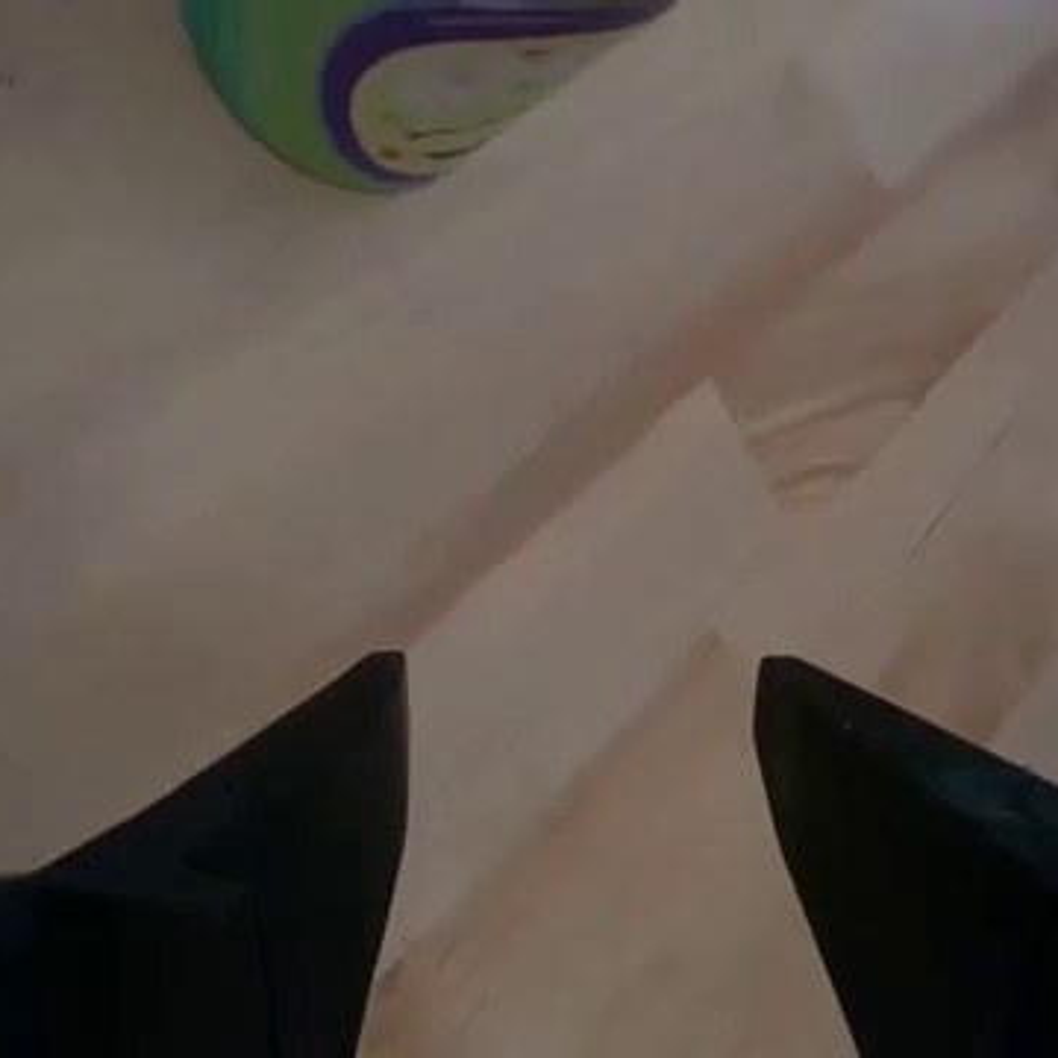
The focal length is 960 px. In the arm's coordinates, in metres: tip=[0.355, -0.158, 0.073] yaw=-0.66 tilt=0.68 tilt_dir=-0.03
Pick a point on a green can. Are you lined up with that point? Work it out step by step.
Green can: pixel (374, 86)
Spot straight below the gripper: (338, 652)
Gap right in the picture ≈ -0.011 m (measured in the arm's xy plane; from this camera angle, the point appears right of the landing spot)
Gap up in the picture ≈ 0.085 m
Picture right, in the arm's axes = (cos(yaw), sin(yaw)) = (cos(-0.66), sin(-0.66)) = (0.790, -0.613)
Picture up, in the arm's axes = (-sin(yaw), cos(yaw)) = (0.613, 0.790)
Move = gap right · picture right + gap up · picture up = -0.011 · (0.790, -0.613) + 0.085 · (0.613, 0.790) = (0.043, 0.074) m
Goal = tip + move = (0.355, -0.158) + (0.043, 0.074) = (0.398, -0.084) m
Length of the move = √(0.043² + 0.074²) = 0.086 m
Lined up (within 0.02 m)? 0.086 ≥ 0.02, so no
